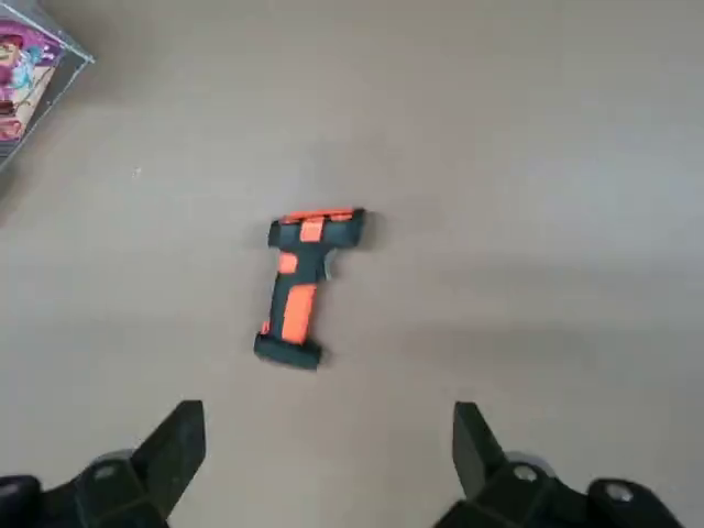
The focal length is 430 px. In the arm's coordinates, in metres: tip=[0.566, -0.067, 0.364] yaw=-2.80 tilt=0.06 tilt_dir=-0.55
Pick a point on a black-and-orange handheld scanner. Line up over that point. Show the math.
Black-and-orange handheld scanner: at (297, 288)
Where the gripper would land: (363, 287)
Error right in the image ~ -0.076 m
Error up in the image ~ 0.001 m
Image right, in the arm's axes = (cos(yaw), sin(yaw)) = (cos(-2.80), sin(-2.80)) = (-0.942, -0.335)
Image up, in the arm's axes = (-sin(yaw), cos(yaw)) = (0.335, -0.942)
Move = error right * image right + error up * image up = -0.076 * (-0.942, -0.335) + 0.001 * (0.335, -0.942) = (0.072, 0.025) m
Target = tip + move = (0.566, -0.067) + (0.072, 0.025) = (0.638, -0.042) m
Length of the move = sqrt(0.072**2 + 0.025**2) = 0.076 m
Lined up before the move (within 0.02 m)? 0.076 >= 0.02, so no
